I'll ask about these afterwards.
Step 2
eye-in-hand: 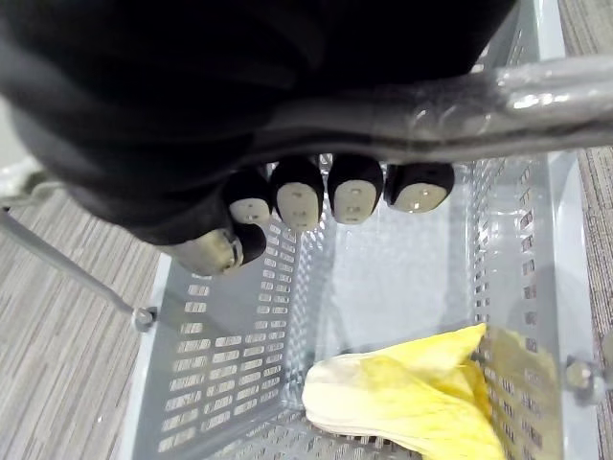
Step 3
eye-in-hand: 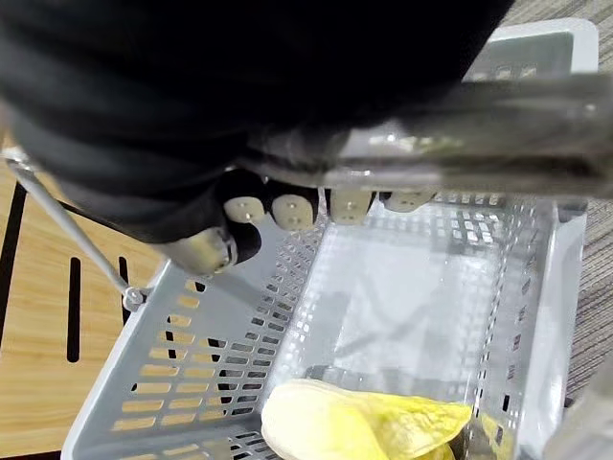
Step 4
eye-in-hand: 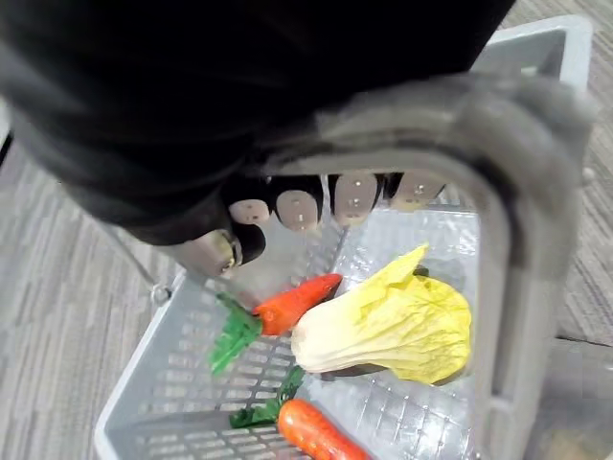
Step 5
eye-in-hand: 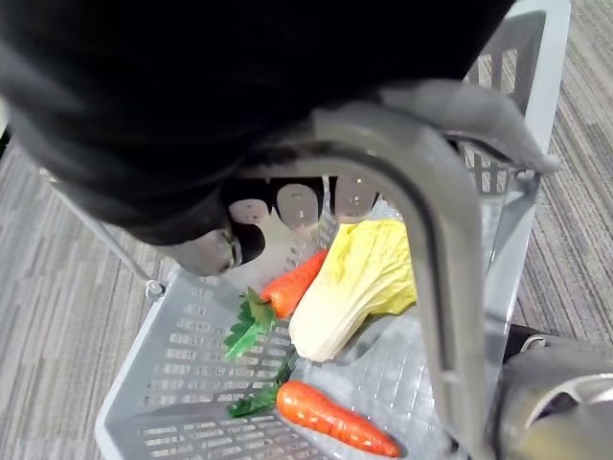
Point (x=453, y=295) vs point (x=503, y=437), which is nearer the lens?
Point (x=453, y=295)
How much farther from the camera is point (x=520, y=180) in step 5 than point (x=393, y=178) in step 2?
63 mm
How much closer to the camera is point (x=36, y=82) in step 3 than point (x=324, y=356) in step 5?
267 mm
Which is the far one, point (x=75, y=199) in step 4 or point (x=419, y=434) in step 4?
Point (x=419, y=434) in step 4
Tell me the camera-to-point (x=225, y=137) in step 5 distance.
58 mm
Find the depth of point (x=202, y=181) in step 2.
61 mm
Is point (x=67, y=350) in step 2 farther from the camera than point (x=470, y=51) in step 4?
Yes
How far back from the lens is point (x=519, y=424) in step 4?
96 mm
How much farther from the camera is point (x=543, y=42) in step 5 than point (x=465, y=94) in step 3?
114 mm
